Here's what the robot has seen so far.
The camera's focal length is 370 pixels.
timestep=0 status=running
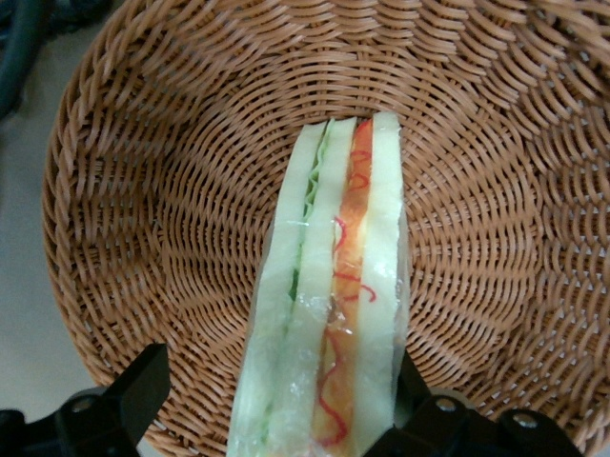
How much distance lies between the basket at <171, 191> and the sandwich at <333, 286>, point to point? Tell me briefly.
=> roughly 12.8 centimeters
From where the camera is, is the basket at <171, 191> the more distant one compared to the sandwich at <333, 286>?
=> Yep
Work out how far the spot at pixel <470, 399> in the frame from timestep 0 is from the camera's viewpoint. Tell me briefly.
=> About 21.1 centimeters.
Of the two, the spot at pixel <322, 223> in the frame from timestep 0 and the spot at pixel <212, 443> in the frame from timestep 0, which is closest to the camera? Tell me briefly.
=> The closer one is the spot at pixel <322, 223> in the frame from timestep 0.
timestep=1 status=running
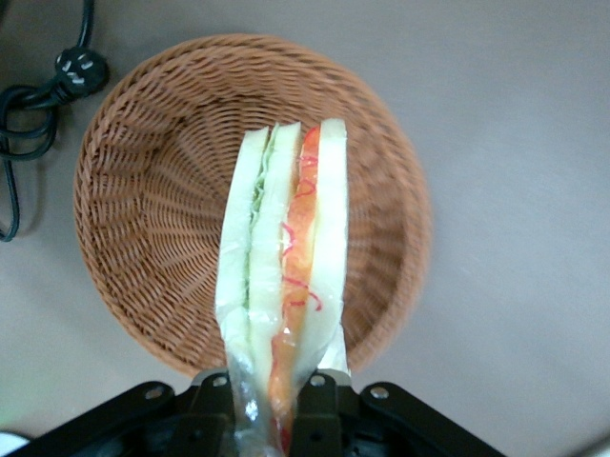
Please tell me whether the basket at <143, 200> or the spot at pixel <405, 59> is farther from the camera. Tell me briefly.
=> The basket at <143, 200> is more distant.
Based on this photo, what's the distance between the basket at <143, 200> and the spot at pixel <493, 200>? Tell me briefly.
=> About 31.3 centimeters, straight-line.
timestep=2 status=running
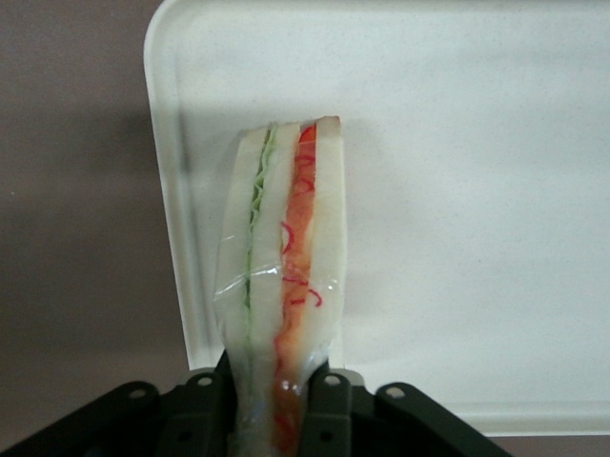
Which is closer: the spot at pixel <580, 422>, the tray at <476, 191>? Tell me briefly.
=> Going with the tray at <476, 191>.
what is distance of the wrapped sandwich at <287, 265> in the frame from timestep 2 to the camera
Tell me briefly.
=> Maybe 13.2 centimeters.
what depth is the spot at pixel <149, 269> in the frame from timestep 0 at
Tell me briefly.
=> Its depth is about 22.7 centimeters.
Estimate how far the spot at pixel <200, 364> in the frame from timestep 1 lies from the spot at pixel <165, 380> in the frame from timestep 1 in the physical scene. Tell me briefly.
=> 10.9 centimeters
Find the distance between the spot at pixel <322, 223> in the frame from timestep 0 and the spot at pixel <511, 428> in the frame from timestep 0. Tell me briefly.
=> Just about 8.6 centimeters.
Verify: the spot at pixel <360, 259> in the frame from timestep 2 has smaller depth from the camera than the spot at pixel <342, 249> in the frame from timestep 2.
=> Nope
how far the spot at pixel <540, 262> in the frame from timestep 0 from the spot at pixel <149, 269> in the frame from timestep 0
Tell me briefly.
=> Roughly 22.2 centimeters.
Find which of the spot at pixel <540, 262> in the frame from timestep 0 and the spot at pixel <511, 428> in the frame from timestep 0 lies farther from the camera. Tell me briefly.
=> Probably the spot at pixel <540, 262> in the frame from timestep 0.
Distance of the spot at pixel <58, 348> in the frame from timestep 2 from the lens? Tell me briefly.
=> 23.7 centimeters, roughly.
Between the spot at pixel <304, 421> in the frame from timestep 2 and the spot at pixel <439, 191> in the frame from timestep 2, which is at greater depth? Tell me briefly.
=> The spot at pixel <439, 191> in the frame from timestep 2.
